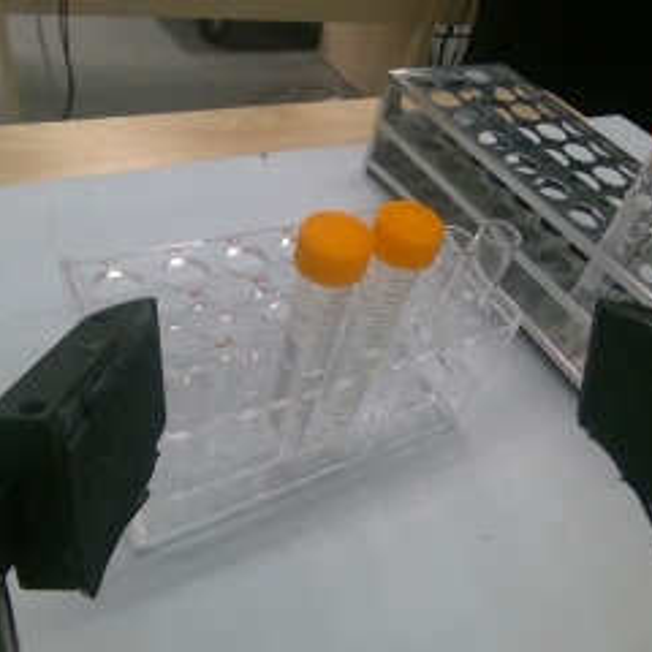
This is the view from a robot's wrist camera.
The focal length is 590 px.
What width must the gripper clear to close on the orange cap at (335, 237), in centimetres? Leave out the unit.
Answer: 2.0
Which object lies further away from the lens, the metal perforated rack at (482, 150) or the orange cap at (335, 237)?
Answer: metal perforated rack
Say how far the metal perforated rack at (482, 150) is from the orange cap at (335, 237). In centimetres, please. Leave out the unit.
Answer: 19.5
